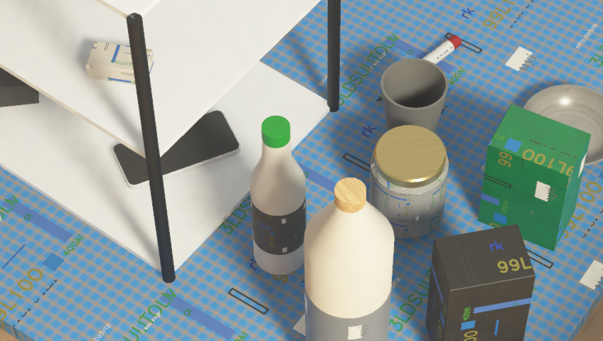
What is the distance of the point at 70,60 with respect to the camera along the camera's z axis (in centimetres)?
175.9

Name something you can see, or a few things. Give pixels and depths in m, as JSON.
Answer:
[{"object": "bottle", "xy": [278, 202], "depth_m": 1.743}, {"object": "jar", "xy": [409, 180], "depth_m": 1.795}]

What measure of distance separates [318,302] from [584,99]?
20.51 inches

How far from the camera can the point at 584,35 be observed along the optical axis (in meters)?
2.066

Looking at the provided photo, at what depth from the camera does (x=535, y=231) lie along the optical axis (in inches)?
73.11

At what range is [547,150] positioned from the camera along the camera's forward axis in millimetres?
1774

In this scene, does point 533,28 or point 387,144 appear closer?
point 387,144

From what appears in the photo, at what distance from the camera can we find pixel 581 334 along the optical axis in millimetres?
2810

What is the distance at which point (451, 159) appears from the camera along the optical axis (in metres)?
1.951

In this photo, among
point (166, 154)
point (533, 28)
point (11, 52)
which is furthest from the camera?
point (533, 28)

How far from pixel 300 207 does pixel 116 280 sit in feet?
0.778

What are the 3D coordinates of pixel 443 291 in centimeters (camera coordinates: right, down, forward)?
(14.5, 12.4, 167.7)

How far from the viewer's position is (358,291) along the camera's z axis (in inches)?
62.96

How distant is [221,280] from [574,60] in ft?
1.764

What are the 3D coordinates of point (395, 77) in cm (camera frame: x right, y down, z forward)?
(11.1, -10.9, 193.1)

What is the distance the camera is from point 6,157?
1.950 metres

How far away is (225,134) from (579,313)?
467 mm

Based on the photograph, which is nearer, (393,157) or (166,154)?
(393,157)
